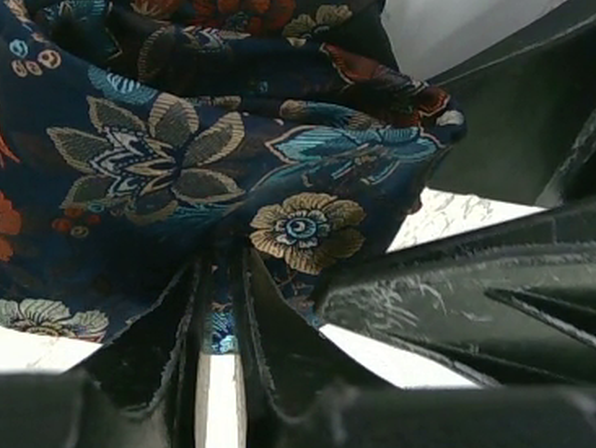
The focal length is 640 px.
What's the range from the camera to pixel (x=499, y=279) in millimetres? A rough figure will do. Reply in plain English.
About 129 mm.
Roughly how far is pixel (x=38, y=271) from pixel (x=494, y=126) in the actual scene in millimetres? A rough figure will do. Reply in plain English.
Best guess: 123 mm.
Which is more close to camera, pixel (x=494, y=126) or pixel (x=158, y=439)? Reply in plain English.
Should be pixel (x=158, y=439).
What depth does the camera see pixel (x=38, y=271) at in millimetres? A rough figure will do. Reply in plain English.
About 120 mm.
What's the distance to pixel (x=100, y=258) from the camera position in millimetres? A rough figure will do. Reply in plain English.
Around 122 mm.
how far pixel (x=499, y=279) from pixel (x=158, y=439)
[millimetres] A rough figure will do. Reply in plain English.
About 83 mm, straight-line.
If you stretched a string from pixel (x=100, y=258) straight to pixel (x=407, y=279), how long would it be in millimetres? A rough figure will do. Reply in plain English.
I'd say 61 mm.
